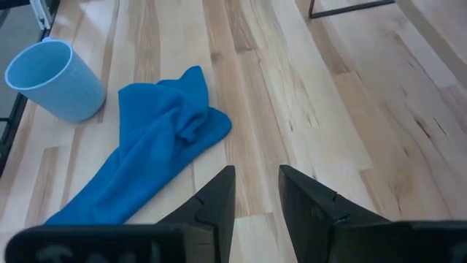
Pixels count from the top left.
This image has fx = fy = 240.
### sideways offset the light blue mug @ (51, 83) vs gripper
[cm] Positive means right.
-23.5

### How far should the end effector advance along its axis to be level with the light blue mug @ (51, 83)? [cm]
19.5

